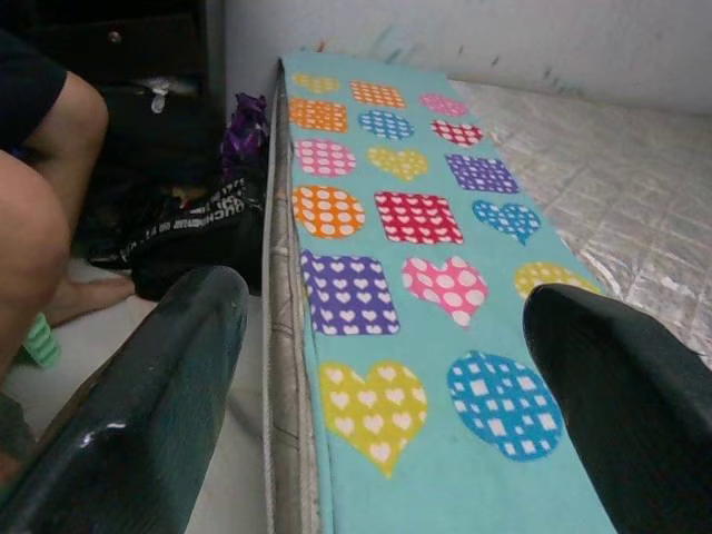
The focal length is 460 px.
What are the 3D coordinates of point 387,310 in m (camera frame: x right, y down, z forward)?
(0.033, 0.055, 0.561)

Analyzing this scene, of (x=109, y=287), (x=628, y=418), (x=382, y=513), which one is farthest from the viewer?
(x=109, y=287)

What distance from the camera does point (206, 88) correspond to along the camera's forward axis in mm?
934

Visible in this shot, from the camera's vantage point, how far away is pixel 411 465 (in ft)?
1.357

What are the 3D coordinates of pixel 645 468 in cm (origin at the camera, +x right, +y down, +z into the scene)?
(4.1, 2.9, 6.5)

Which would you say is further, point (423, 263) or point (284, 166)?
point (284, 166)

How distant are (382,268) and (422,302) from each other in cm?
7.5

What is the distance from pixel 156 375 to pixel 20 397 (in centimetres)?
95.6

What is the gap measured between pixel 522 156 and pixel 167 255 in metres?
0.808

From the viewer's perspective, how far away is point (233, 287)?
0.307ft

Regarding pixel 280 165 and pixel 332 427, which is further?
pixel 280 165

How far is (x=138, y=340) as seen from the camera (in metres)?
0.069

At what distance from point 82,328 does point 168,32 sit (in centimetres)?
60.2

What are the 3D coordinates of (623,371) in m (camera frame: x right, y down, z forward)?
(0.040, 0.016, 0.069)

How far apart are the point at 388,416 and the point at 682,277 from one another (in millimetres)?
601

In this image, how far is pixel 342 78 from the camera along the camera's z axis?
1118 mm

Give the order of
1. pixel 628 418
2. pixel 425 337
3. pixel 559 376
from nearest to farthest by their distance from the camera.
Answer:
pixel 628 418 < pixel 559 376 < pixel 425 337

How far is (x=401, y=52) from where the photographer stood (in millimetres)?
1281

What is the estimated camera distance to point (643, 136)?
1272 mm

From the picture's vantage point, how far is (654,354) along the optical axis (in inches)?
2.60

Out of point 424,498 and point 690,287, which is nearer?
point 424,498

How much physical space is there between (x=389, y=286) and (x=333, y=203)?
0.193 metres

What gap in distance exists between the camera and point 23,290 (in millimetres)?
438
